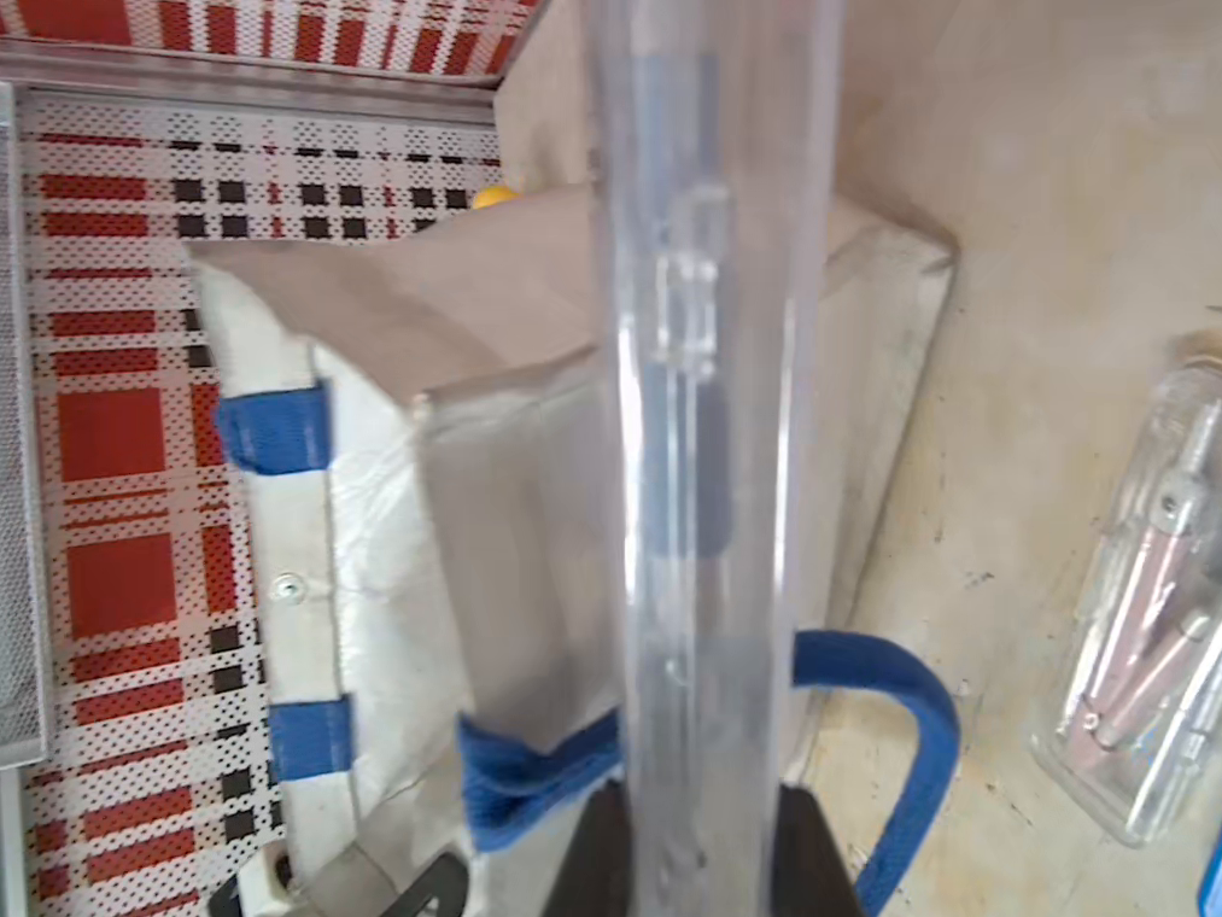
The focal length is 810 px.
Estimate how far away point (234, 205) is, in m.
0.737
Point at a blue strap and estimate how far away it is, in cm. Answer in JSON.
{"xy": [273, 428], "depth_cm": 26.4}
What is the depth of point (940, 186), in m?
0.317
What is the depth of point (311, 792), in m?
0.358
